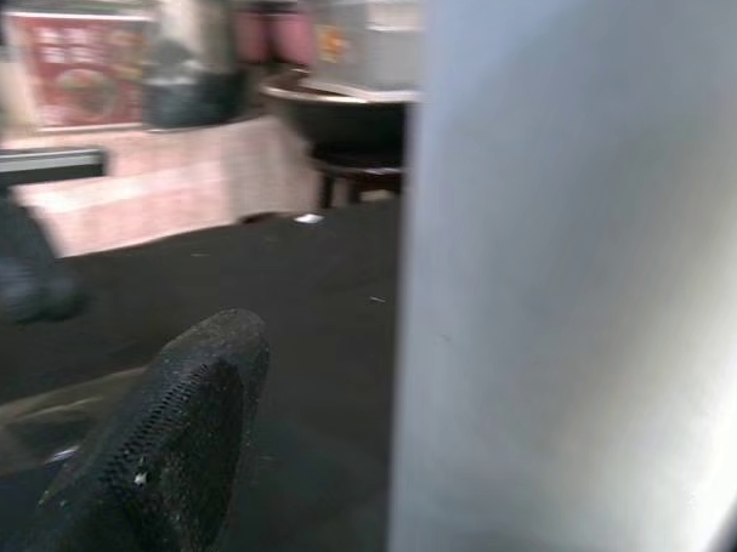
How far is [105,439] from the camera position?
0.063 metres

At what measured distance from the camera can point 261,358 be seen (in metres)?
0.090

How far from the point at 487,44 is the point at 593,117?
0.040ft

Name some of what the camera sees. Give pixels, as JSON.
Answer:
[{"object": "pale tube", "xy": [570, 278]}]

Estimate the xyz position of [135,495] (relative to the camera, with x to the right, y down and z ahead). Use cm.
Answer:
(-2.8, 2.6, 5.9)

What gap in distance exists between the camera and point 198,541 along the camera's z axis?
0.069 meters

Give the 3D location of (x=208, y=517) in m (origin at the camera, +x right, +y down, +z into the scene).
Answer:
(-0.023, 0.035, 0.072)

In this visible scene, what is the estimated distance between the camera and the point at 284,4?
2.744 feet

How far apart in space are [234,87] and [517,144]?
0.834m

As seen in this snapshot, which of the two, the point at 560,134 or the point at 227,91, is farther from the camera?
the point at 227,91

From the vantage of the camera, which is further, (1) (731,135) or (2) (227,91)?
(2) (227,91)

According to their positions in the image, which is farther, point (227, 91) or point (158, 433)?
point (227, 91)

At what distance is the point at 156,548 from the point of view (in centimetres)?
6.3

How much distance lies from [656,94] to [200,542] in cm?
7.8

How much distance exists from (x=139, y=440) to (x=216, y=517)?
0.068 ft

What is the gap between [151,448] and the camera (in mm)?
62

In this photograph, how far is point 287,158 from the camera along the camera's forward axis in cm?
87.7

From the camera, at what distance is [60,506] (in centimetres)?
5.8
